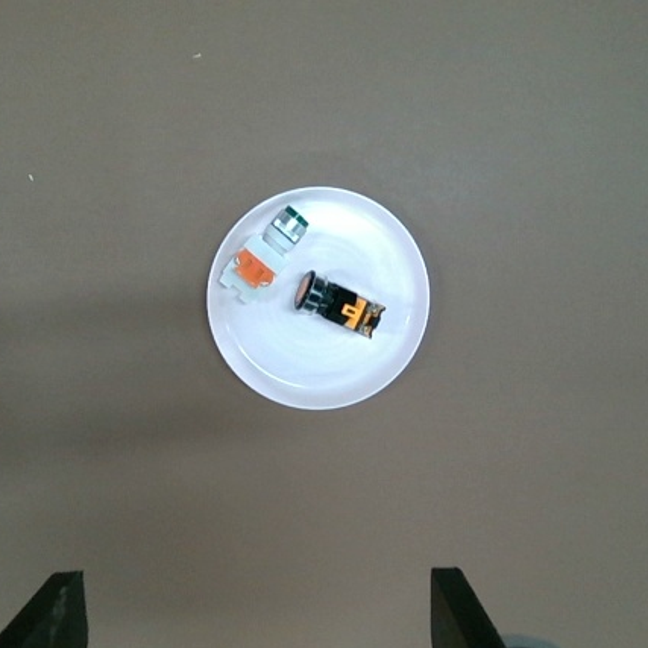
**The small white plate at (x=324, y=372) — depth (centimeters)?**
51.5 centimeters

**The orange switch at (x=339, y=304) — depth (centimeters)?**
47.0 centimeters

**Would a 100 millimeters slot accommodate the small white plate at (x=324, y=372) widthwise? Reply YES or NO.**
NO

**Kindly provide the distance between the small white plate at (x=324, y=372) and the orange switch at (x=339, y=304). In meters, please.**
0.072 meters

